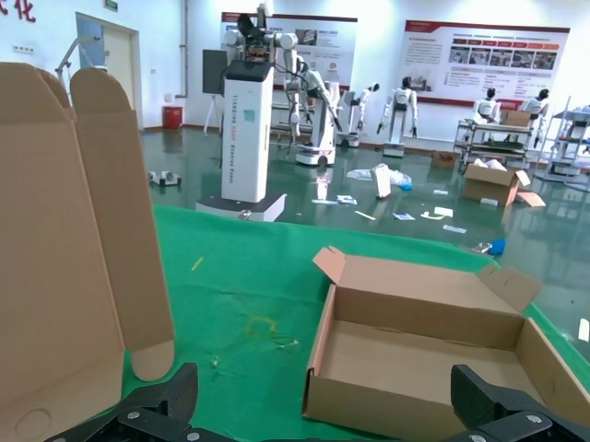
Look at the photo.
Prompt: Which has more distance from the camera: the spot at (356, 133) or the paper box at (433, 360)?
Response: the spot at (356, 133)

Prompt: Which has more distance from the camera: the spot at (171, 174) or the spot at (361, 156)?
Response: the spot at (361, 156)

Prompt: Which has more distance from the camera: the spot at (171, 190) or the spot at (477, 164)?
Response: the spot at (477, 164)

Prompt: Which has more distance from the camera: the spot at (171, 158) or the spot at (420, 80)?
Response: the spot at (420, 80)

